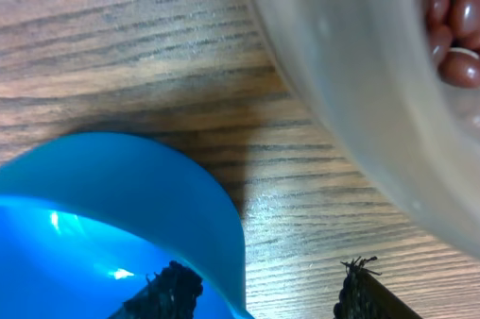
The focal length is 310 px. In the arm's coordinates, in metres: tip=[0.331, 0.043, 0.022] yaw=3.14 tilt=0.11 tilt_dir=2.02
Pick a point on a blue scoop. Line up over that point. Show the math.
Blue scoop: at (101, 207)
Spot straight below the gripper: (269, 220)
Offset right in the picture ~ -0.035 m
Offset up in the picture ~ 0.039 m
Picture right, in the arm's axes = (cos(yaw), sin(yaw)) = (cos(3.14), sin(3.14)) = (-1.000, 0.002)
Picture up, in the arm's axes = (-sin(yaw), cos(yaw)) = (-0.002, -1.000)
Move = offset right * picture right + offset up * picture up = -0.035 * (-1.000, 0.002) + 0.039 * (-0.002, -1.000) = (0.035, -0.039) m
Target = tip + move = (0.331, 0.043) + (0.035, -0.039) = (0.366, 0.004) m
Distance to move = sqrt(0.035**2 + (-0.039)**2) = 0.052 m
Lined up before moving (within 0.02 m)? 0.052 >= 0.02, so no
